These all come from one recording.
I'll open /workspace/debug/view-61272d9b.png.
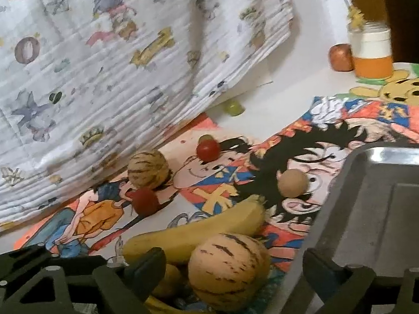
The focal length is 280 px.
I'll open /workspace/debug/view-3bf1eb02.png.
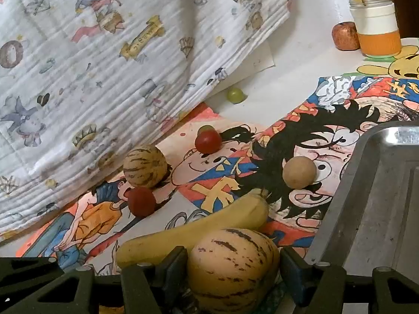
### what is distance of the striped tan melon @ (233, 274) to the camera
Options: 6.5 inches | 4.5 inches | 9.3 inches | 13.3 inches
4.5 inches

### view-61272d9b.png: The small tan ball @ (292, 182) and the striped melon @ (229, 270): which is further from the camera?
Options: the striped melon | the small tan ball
the small tan ball

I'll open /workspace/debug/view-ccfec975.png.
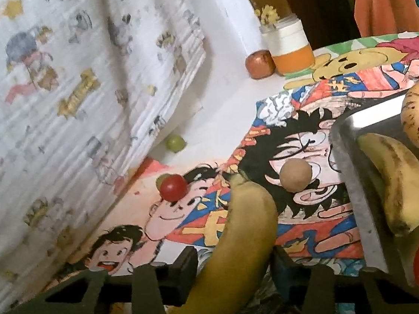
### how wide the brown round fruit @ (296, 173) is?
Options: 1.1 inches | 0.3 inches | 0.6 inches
1.1 inches

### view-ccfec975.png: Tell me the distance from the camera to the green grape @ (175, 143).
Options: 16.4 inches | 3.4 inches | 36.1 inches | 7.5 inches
16.4 inches

